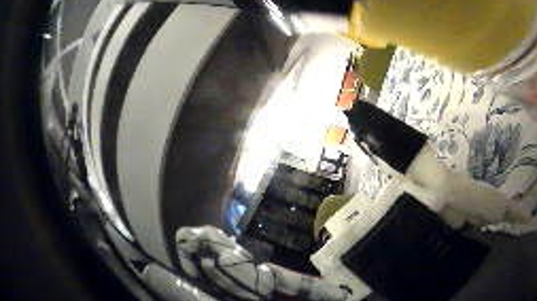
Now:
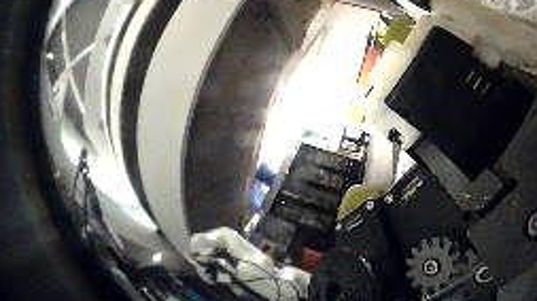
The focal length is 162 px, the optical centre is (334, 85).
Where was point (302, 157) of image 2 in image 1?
[280, 177]
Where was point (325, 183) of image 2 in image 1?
[304, 204]
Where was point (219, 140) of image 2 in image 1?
[199, 154]
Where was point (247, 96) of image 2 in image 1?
[229, 112]
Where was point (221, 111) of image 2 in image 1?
[203, 124]
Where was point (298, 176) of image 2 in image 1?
[275, 196]
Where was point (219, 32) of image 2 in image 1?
[208, 48]
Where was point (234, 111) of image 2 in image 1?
[215, 126]
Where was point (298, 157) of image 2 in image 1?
[276, 177]
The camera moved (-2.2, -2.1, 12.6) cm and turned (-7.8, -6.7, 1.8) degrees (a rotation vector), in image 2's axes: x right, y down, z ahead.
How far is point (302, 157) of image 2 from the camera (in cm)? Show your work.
Same point in image 1: (280, 177)
Lens distortion: too large to triangulate
Depth by eye ≈ 389.2 cm
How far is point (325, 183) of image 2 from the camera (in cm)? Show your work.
Same point in image 1: (304, 204)
Lens distortion: too large to triangulate
Depth by eye ≈ 356.2 cm
